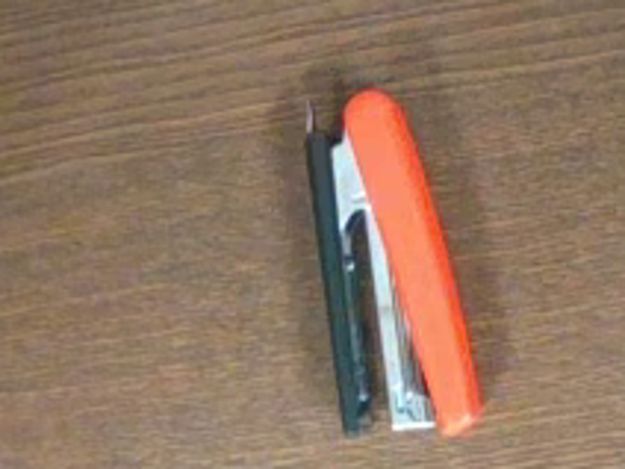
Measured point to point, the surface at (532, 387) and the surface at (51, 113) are 18.9 cm apart.
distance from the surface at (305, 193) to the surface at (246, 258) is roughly 2.9 cm
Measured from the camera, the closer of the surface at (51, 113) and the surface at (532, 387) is the surface at (532, 387).
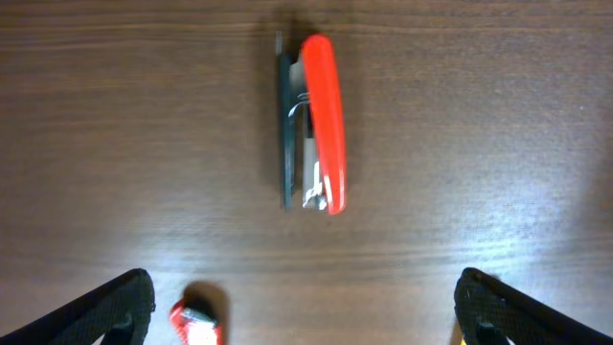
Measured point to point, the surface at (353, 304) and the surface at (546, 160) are 17.0 cm apart.
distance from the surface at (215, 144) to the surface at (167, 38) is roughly 6.9 cm
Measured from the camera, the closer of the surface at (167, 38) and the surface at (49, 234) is the surface at (167, 38).
